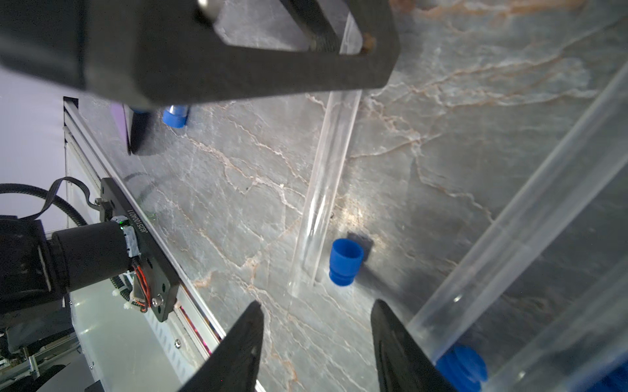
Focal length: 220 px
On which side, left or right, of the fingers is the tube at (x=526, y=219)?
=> It's right for the tube at (x=526, y=219).
